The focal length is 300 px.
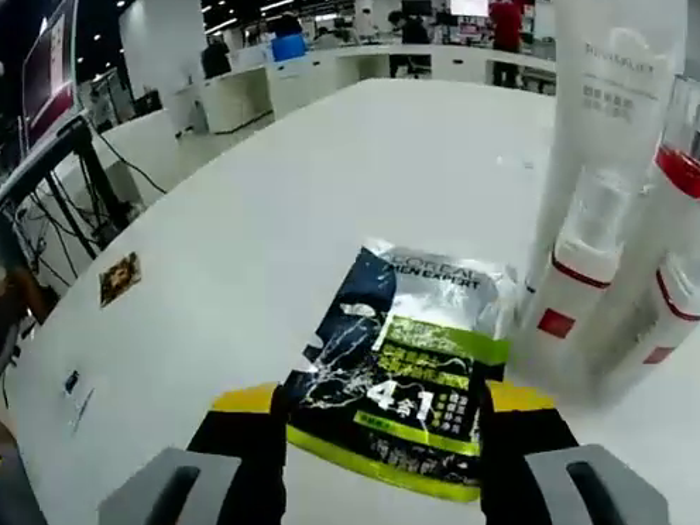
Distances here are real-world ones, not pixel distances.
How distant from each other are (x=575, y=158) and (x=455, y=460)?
5.77 inches

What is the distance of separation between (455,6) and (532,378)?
5.254m

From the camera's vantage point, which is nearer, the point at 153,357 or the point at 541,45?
the point at 153,357

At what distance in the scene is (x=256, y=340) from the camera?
190 millimetres

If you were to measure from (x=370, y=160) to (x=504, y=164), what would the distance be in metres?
0.169

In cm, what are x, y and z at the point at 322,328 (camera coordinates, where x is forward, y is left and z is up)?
(18.9, 1.8, -4.2)

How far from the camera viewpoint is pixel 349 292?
0.678 ft

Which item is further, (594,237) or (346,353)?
(346,353)

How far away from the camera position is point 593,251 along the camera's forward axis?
0.079 m

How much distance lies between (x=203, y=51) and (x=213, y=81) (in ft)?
1.444

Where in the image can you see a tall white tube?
(614, 79)

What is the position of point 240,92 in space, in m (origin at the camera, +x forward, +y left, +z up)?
(3.050, 1.387, 2.047)

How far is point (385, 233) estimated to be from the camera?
0.250 metres

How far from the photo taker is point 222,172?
0.412 m

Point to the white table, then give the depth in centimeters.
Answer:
[280,194], 32.8 centimeters

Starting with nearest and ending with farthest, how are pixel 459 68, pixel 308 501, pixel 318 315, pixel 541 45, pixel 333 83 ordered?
1. pixel 308 501
2. pixel 318 315
3. pixel 459 68
4. pixel 333 83
5. pixel 541 45

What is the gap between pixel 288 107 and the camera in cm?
261.1

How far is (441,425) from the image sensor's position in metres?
0.131

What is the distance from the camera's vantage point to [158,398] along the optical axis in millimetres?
161
